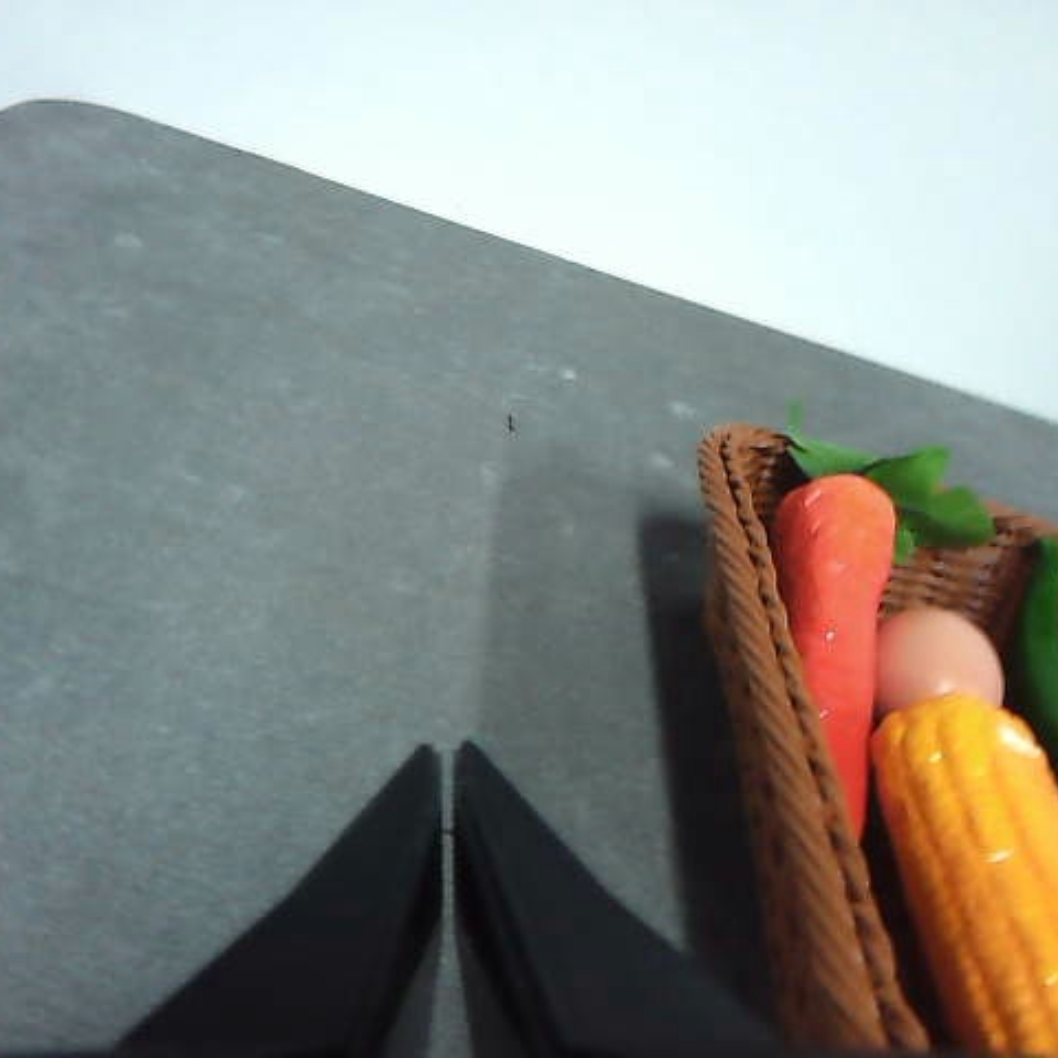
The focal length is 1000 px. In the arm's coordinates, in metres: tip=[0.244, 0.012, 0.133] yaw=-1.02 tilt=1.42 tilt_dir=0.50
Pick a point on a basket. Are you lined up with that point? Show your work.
Basket: at (785, 818)
Spot straight below the gripper: below the image
Gap right in the image: about 0.095 m
Gap up in the image: about 0.071 m
Image right, in the arm's axes = (cos(yaw), sin(yaw)) = (cos(-1.02), sin(-1.02)) = (0.523, -0.852)
Image up, in the arm's axes = (-sin(yaw), cos(yaw)) = (0.852, 0.523)
Move = gap right * image right + gap up * image up = 0.095 * (0.523, -0.852) + 0.071 * (0.852, 0.523) = (0.110, -0.044) m
Goal = tip + move = (0.244, 0.012) + (0.110, -0.044) = (0.354, -0.032) m
Length of the move = sqrt(0.110^2 + (-0.044)^2) = 0.118 m
Lined up (within 0.02 m)? 0.118 >= 0.02, so no
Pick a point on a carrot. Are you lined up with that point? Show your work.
Carrot: at (834, 629)
Spot straight below the gripper: below the image
Gap right in the image: about 0.144 m
Gap up in the image: about 0.168 m
Image right, in the arm's axes = (cos(yaw), sin(yaw)) = (cos(-1.02), sin(-1.02)) = (0.523, -0.852)
Image up, in the arm's axes = (-sin(yaw), cos(yaw)) = (0.852, 0.523)
Move = gap right * image right + gap up * image up = 0.144 * (0.523, -0.852) + 0.168 * (0.852, 0.523) = (0.218, -0.035) m
Goal = tip + move = (0.244, 0.012) + (0.218, -0.035) = (0.462, -0.023) m
Length of the move = sqrt(0.218^2 + (-0.035)^2) = 0.221 m
Lined up (within 0.02 m)? 0.221 >= 0.02, so no
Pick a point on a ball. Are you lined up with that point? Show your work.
Ball: at (937, 657)
Spot straight below the gripper: below the image
Gap right in the image: about 0.182 m
Gap up in the image: about 0.168 m
Image right, in the arm's axes = (cos(yaw), sin(yaw)) = (cos(-1.02), sin(-1.02)) = (0.523, -0.852)
Image up, in the arm's axes = (-sin(yaw), cos(yaw)) = (0.852, 0.523)
Move = gap right * image right + gap up * image up = 0.182 * (0.523, -0.852) + 0.168 * (0.852, 0.523) = (0.238, -0.067) m
Goal = tip + move = (0.244, 0.012) + (0.238, -0.067) = (0.482, -0.055) m
Length of the move = sqrt(0.238^2 + (-0.067)^2) = 0.247 m
Lined up (within 0.02 m)? 0.247 >= 0.02, so no
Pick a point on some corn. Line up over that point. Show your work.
Corn: at (1006, 884)
Spot straight below the gripper: below the image
Gap right in the image: about 0.156 m
Gap up in the image: about 0.073 m
Image right, in the arm's axes = (cos(yaw), sin(yaw)) = (cos(-1.02), sin(-1.02)) = (0.523, -0.852)
Image up, in the arm's axes = (-sin(yaw), cos(yaw)) = (0.852, 0.523)
Move = gap right * image right + gap up * image up = 0.156 * (0.523, -0.852) + 0.073 * (0.852, 0.523) = (0.144, -0.095) m
Goal = tip + move = (0.244, 0.012) + (0.144, -0.095) = (0.388, -0.083) m
Length of the move = sqrt(0.144^2 + (-0.095)^2) = 0.173 m
Lined up already (within 0.02 m)? 0.173 >= 0.02, so no
